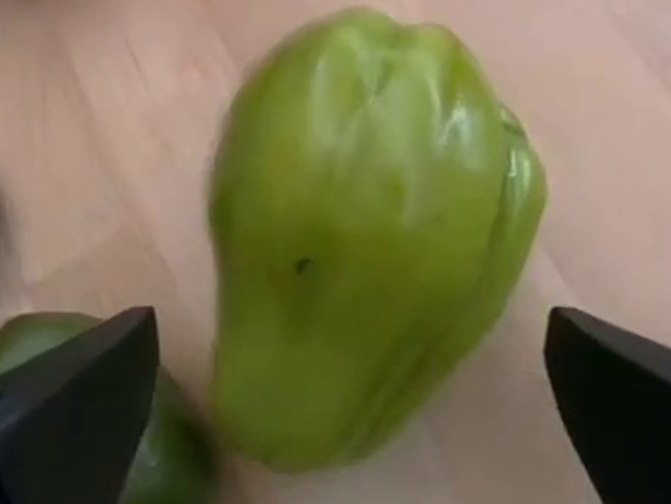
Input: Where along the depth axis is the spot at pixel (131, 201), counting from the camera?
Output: 18.4 centimetres
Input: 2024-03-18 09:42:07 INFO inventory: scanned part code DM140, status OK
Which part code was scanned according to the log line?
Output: The scanned part code was DM140.
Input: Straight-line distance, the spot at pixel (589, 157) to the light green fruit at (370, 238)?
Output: 7.4 centimetres
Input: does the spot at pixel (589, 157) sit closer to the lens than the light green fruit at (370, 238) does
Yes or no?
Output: no
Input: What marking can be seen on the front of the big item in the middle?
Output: It has a small dark spot on its skin.
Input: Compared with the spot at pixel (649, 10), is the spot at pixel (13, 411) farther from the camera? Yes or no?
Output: no
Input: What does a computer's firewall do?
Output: It monitors network traffic and blocks connections that its rules don't allow.
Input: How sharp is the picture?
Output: Somewhat soft and blurry.
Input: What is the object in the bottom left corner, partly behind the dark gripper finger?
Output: It is a rounded, dark green object that looks like a fruit or vegetable.
